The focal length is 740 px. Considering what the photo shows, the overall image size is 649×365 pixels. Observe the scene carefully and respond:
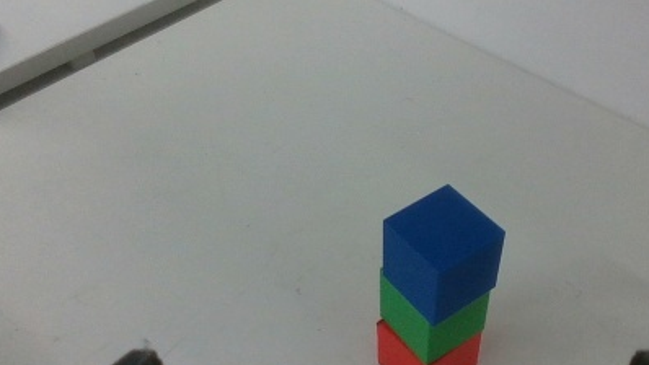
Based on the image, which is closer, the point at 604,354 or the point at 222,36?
the point at 604,354

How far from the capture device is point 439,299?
0.415 m

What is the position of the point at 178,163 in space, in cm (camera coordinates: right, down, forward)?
(-13.3, -1.7, 67.5)

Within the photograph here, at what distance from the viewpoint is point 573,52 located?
0.723 m

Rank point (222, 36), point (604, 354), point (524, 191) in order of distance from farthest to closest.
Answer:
1. point (222, 36)
2. point (524, 191)
3. point (604, 354)

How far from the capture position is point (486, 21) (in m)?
0.782

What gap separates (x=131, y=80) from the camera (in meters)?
0.768

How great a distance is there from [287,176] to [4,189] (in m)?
0.249

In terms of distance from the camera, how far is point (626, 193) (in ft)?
2.117

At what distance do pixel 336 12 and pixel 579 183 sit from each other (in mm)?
360

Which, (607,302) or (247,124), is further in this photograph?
(247,124)

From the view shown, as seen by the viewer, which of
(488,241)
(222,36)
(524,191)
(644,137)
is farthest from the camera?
(222,36)

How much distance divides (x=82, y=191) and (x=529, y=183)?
39.4 cm

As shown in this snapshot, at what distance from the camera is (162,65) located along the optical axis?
0.788 meters

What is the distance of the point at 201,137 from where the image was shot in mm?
700

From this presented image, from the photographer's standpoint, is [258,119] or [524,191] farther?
[258,119]

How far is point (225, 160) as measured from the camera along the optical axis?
0.676 m

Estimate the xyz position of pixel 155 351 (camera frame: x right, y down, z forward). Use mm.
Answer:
(-122, 122, 532)

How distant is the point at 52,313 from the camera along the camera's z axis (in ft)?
1.838

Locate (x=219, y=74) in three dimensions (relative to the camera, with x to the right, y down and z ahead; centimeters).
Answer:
(-10.9, -11.3, 77.7)

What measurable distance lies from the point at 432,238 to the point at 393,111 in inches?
13.03

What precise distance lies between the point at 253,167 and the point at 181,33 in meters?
0.243

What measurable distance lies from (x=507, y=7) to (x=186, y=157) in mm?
356
